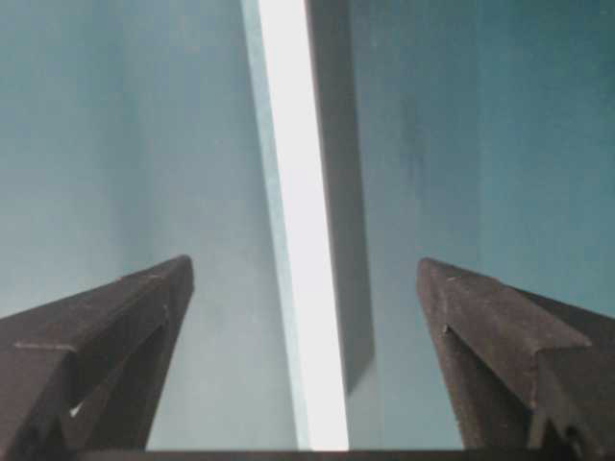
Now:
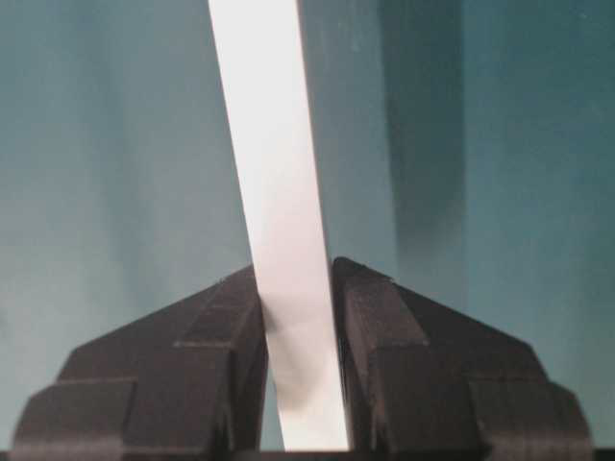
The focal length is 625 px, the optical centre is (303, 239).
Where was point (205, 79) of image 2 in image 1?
[221, 73]
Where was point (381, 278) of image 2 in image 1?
on the gripper
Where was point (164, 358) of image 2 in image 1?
on the gripper
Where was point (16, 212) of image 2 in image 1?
[20, 212]
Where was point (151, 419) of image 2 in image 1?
on the gripper
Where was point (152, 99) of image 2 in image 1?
[166, 93]
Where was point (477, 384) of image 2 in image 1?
on the gripper
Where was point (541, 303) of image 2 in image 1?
hidden
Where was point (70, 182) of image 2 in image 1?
[78, 181]
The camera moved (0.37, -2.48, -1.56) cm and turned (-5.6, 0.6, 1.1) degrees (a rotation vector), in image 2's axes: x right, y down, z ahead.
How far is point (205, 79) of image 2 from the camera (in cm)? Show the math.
Match in image 1: (221, 73)
Lens distortion: small
Without the rotation = (221, 73) rotated by (5.6, -0.6, -1.1) degrees = (208, 7)
Parallax in y = 7 - 79 = -72 px
Pixels from centre = 7 - 239 = -232 px
Depth = (focal length * move down - pixels from centre * move ahead) / parallax = (625 * (-2.48) - (-232) * (-1.56)) / (-72) = (-1550 - 361.92) / (-72) = -1911.92 / (-72) = 26.6 cm
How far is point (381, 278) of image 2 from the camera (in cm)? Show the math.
Match in image 1: it moves with the camera, so can't triangulate
Estimated depth: about 12.9 cm
